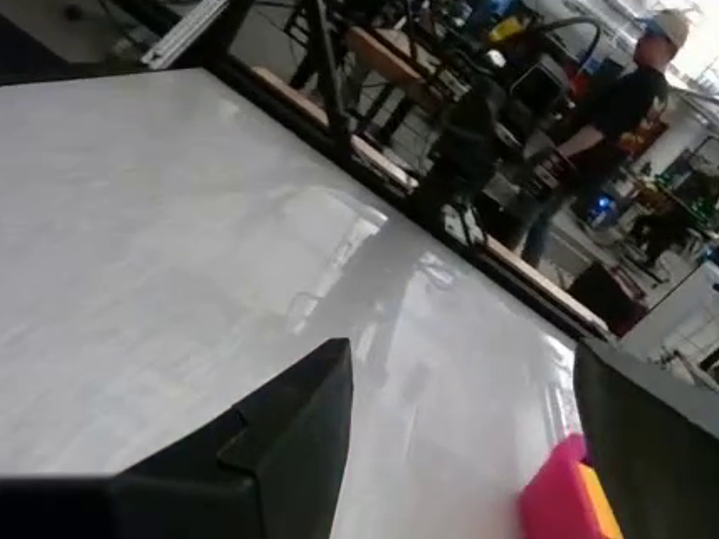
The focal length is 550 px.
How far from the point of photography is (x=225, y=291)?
1.340 ft

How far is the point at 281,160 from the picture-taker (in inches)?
25.53

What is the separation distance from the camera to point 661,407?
72 mm

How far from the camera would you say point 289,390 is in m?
0.08

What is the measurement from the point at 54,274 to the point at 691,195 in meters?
4.97

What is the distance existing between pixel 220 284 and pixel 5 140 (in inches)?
6.95

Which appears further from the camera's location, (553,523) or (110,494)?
(553,523)

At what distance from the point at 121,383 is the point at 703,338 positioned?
406.7cm

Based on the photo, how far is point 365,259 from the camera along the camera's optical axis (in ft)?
1.90

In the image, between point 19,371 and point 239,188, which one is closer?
point 19,371

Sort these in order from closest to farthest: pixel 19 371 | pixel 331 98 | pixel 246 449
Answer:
pixel 246 449, pixel 19 371, pixel 331 98

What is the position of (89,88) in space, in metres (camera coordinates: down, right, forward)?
(-0.167, -0.246, 0.522)

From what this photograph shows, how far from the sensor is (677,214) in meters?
4.20

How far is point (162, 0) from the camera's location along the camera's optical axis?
740 millimetres

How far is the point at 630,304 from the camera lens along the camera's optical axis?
3.11m

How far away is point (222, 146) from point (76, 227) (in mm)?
241

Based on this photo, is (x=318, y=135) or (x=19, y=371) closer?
(x=19, y=371)

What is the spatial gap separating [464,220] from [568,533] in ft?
1.62

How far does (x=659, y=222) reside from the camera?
13.994 ft

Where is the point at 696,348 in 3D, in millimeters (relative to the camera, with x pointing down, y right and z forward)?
(536, 2290, 3513)

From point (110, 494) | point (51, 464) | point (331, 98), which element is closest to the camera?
point (110, 494)

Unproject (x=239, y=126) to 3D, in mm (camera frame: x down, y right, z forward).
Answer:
(-167, -139, 654)

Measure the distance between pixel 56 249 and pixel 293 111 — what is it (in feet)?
1.55
